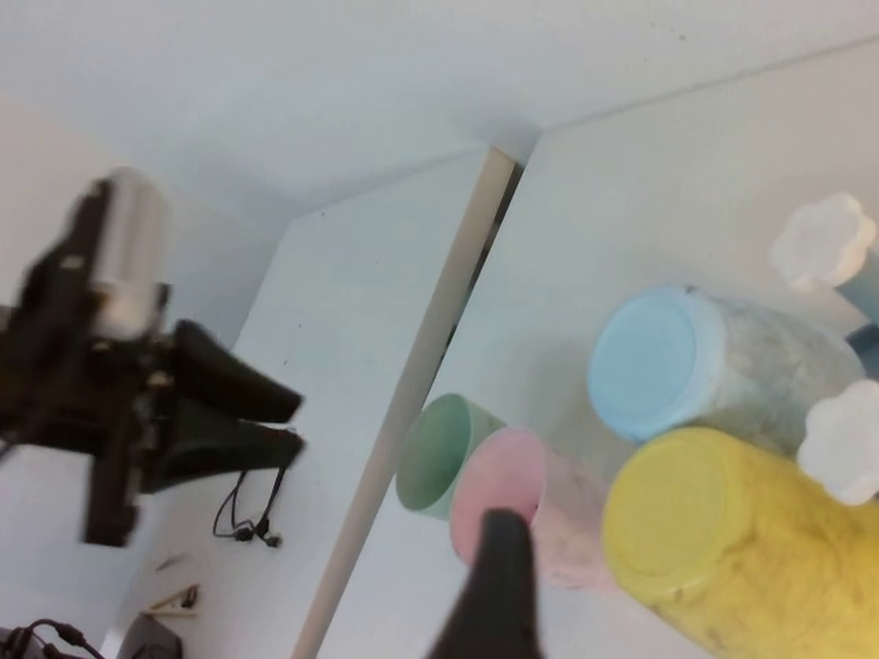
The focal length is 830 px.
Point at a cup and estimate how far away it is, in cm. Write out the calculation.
Position in the image: (453, 424)
Edge pixels: (406, 508), (471, 403)
Size in the image = sqrt((471 - 406)^2 + (508 - 403)^2) = 123 px
Real size ≈ 7.5 cm
Distance = focal length * real size / size in the image = 830 * 7.5 / 123 = 50.6 cm
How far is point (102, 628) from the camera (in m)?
1.294
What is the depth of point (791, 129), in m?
0.496
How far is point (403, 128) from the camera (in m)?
0.866
